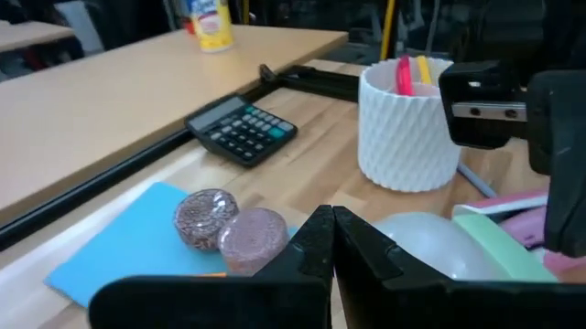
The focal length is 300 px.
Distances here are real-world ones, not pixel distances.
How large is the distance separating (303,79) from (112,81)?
533mm

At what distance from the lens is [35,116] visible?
2.092 ft

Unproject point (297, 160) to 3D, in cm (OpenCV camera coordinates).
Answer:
(0.3, -1.0, 41.8)

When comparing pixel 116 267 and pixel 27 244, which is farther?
pixel 27 244

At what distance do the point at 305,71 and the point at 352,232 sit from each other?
0.605 metres

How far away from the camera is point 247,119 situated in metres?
0.476

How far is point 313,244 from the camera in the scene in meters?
0.073

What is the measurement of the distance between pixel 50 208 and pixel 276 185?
279 millimetres

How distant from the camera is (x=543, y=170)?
0.516 feet

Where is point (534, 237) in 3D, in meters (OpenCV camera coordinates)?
(0.203, 0.059, 0.249)

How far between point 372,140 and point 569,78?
20.0 cm

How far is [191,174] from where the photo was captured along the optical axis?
0.417m

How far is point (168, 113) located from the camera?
57.6cm

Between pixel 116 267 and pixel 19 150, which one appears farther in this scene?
pixel 19 150

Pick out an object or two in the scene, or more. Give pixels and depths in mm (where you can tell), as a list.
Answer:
- black calculator [242, 131]: 453 mm
- globe [430, 242]

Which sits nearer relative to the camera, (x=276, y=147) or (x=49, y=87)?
(x=276, y=147)

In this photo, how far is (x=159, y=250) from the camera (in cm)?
30.2

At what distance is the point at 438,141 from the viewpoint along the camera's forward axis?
0.967 ft
